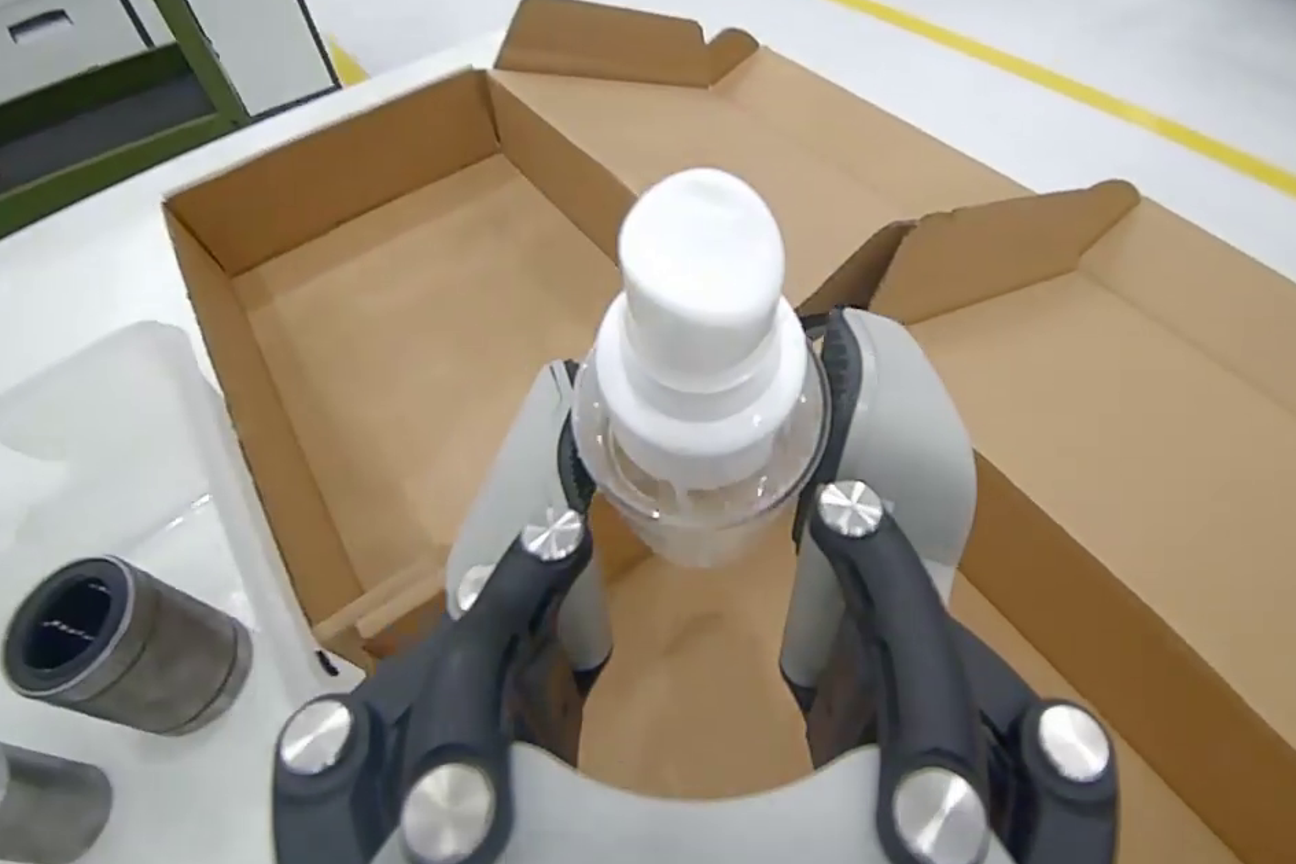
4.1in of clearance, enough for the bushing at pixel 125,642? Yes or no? Yes.
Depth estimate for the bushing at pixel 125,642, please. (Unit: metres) 0.217
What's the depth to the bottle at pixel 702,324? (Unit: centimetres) 7.3
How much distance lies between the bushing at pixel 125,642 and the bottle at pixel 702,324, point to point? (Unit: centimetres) 26.9
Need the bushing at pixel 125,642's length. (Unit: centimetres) 8.3
